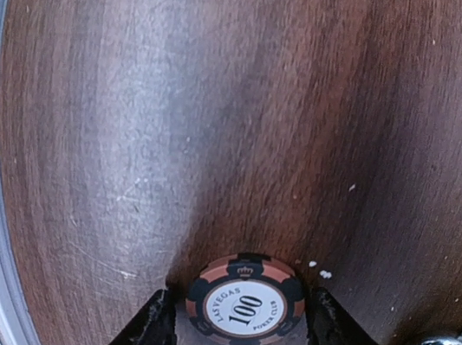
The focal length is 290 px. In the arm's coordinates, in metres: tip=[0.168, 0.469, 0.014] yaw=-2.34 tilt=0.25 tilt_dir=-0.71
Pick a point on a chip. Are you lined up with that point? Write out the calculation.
Chip: pixel (244, 302)
Where the gripper would land: (241, 303)
Offset right in the picture ~ 0.001 m
Offset up in the picture ~ 0.005 m
Picture right, in the arm's axes = (cos(yaw), sin(yaw)) = (cos(-2.34), sin(-2.34)) = (-0.696, -0.718)
Picture up, in the arm's axes = (-sin(yaw), cos(yaw)) = (0.718, -0.696)
Move = offset right * picture right + offset up * picture up = 0.001 * (-0.696, -0.718) + 0.005 * (0.718, -0.696) = (0.003, -0.004) m
New position = tip + move = (0.168, 0.469) + (0.003, -0.004) = (0.171, 0.465) m
Length of the move = sqrt(0.003**2 + (-0.004)**2) = 0.005 m
Lined up (within 0.02 m)? 0.005 < 0.02, so yes
